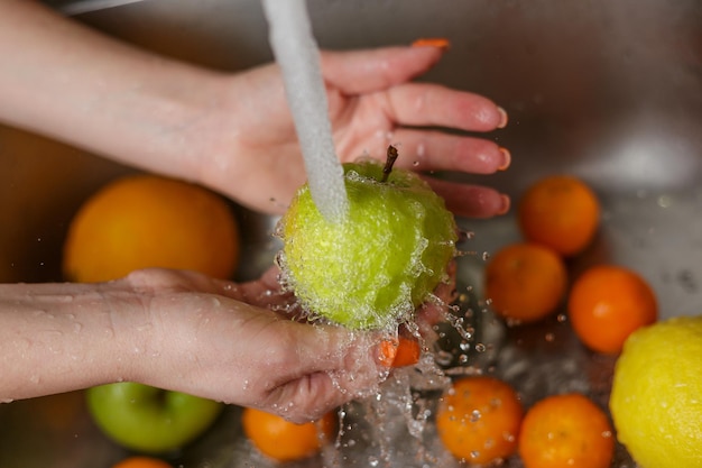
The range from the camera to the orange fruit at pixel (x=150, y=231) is 61cm.
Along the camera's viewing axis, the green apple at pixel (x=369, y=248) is 46cm out.
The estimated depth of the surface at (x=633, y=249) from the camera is 65cm.
